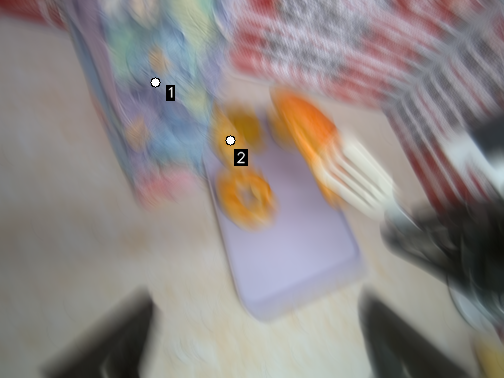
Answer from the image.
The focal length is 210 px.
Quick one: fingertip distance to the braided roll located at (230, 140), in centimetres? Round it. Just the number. 34
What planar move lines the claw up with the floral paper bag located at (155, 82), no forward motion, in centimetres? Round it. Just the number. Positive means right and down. -9, -8
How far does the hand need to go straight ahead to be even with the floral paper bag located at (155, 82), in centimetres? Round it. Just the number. 15
